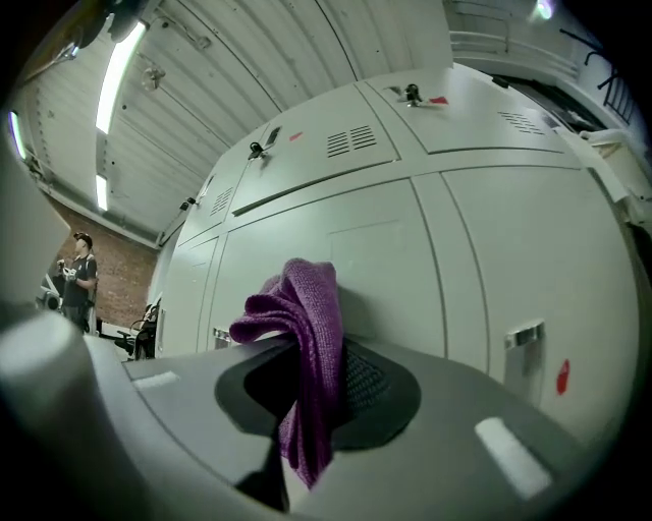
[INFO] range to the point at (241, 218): 22.6 cm
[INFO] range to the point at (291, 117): 32.8 cm
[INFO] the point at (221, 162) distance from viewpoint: 47.1 cm
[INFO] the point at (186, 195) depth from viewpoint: 196.3 cm
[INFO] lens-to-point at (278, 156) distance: 24.9 cm
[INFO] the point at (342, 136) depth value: 19.7 cm
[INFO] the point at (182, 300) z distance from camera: 23.6 cm
